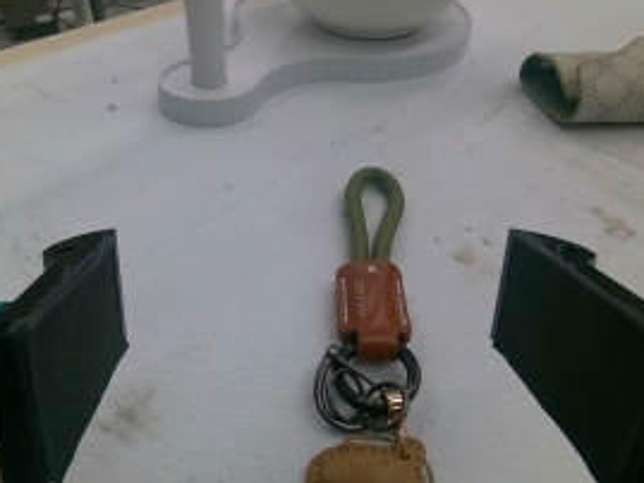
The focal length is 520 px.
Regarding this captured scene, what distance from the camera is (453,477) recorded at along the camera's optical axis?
0.152 meters

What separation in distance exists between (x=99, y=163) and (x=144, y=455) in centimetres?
15.6

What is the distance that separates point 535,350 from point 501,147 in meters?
0.212

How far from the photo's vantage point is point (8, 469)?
0.068 metres

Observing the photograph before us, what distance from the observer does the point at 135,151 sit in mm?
259

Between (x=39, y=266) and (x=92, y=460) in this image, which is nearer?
(x=92, y=460)

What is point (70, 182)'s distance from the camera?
9.29 inches

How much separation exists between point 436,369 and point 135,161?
17.3cm

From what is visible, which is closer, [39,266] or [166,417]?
[166,417]

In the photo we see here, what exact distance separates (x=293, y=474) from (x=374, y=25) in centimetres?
27.5

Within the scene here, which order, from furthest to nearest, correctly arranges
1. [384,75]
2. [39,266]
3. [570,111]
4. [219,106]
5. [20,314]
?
[384,75] → [570,111] → [219,106] → [39,266] → [20,314]

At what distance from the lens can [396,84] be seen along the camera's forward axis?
13.17 inches

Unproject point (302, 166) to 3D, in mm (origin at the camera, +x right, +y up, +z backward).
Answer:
(-10, 37, -261)

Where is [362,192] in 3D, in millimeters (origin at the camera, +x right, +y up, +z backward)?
(18, 23, -248)

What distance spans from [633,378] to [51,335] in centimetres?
8.2

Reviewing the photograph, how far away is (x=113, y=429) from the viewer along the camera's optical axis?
15.0 centimetres

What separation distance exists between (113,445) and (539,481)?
0.408ft

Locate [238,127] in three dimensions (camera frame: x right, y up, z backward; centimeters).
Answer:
(-4.7, 6.2, -28.3)

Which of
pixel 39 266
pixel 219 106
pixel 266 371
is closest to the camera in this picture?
pixel 266 371

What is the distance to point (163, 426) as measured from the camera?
0.153m

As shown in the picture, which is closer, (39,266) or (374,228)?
(39,266)

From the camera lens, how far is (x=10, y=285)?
0.187 meters

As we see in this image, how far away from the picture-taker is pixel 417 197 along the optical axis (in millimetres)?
250
